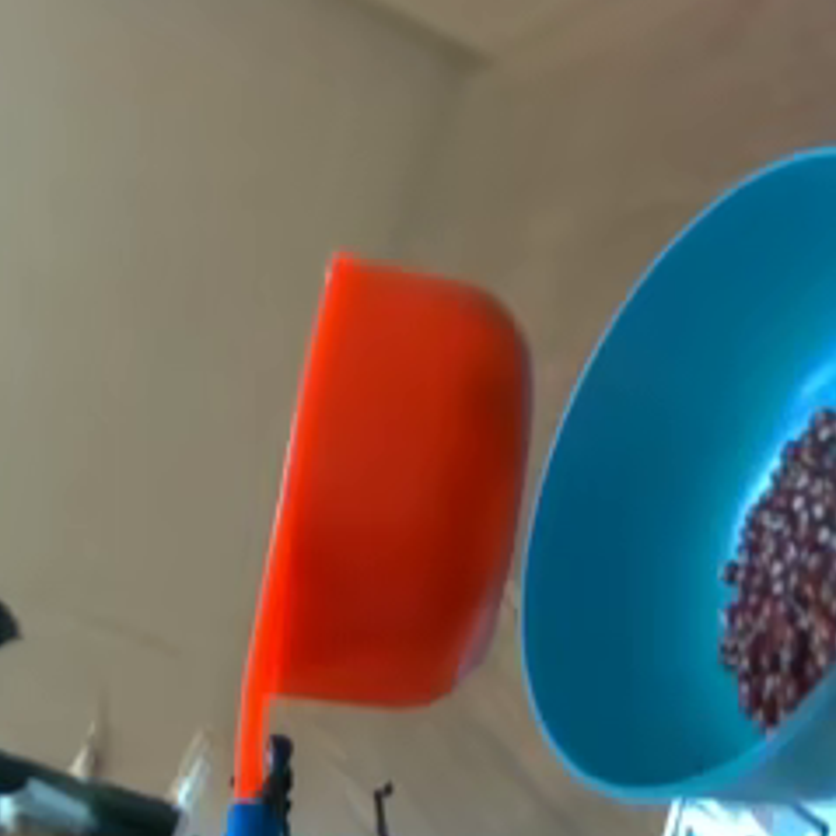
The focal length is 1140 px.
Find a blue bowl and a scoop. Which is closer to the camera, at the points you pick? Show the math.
Blue bowl: pixel (830, 271), depth ≈ 31.1 cm
Scoop: pixel (411, 428), depth ≈ 12.5 cm
Compare the depths: 12.5 < 31.1
Answer: scoop
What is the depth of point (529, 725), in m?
0.522
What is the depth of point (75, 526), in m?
1.070
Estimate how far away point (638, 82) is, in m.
0.652
